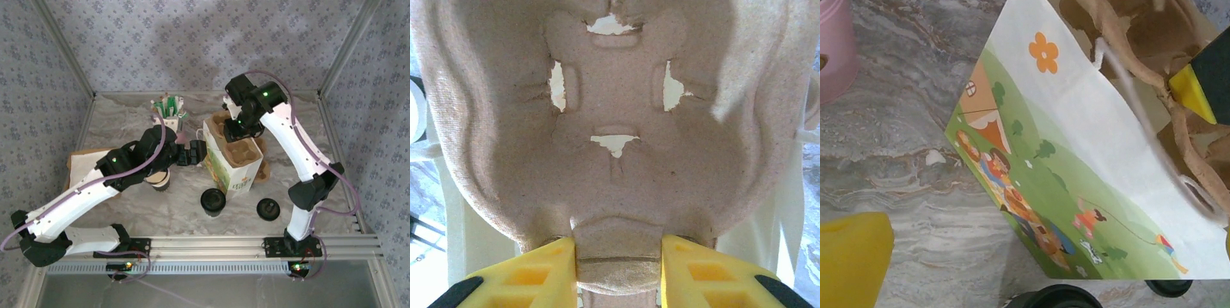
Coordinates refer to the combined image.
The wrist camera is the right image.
The distance from the fingertips to the paper bag @ (1059, 147) is 14.5 cm.
